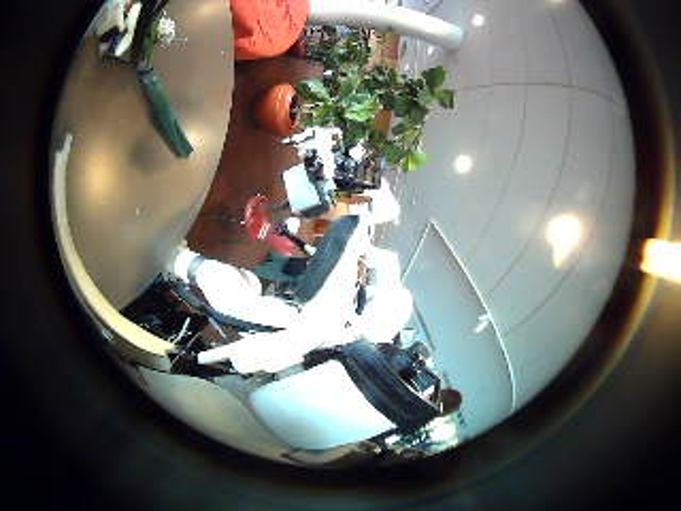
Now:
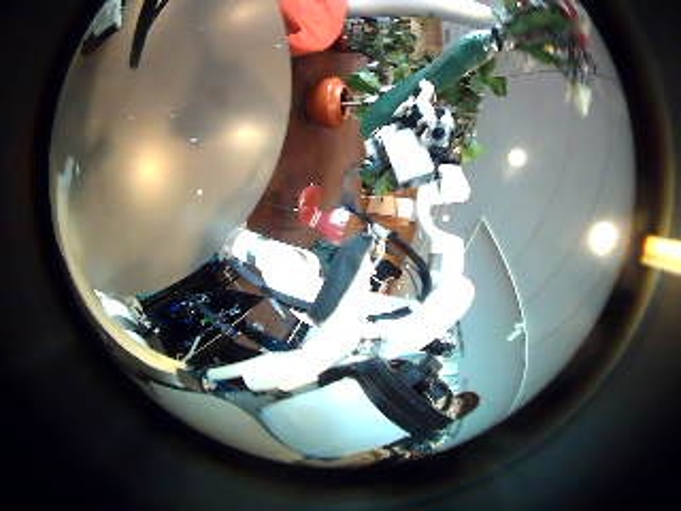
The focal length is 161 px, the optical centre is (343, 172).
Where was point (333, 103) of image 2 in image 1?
[282, 110]
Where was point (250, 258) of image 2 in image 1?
[191, 278]
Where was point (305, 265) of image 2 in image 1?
[245, 284]
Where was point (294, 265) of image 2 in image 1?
[234, 284]
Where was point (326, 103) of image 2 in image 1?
[276, 109]
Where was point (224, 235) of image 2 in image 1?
[164, 254]
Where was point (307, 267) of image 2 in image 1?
[247, 286]
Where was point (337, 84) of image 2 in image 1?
[287, 91]
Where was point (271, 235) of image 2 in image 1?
[219, 249]
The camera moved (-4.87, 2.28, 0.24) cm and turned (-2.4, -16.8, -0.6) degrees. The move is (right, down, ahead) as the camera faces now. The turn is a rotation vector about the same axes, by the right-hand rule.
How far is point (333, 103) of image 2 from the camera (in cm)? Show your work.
Same point in image 1: (282, 110)
Lens distortion: small
Corrected for the turn = (282, 110) rotated by (2.4, 16.8, 0.6) degrees = (332, 106)
Disparity in y = 106 − 103 = 3 px, too small to triangulate
Depth ≈ 173.7 cm
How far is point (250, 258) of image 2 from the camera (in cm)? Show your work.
Same point in image 1: (191, 278)
Lens distortion: too large to triangulate
Depth ≈ 37.3 cm
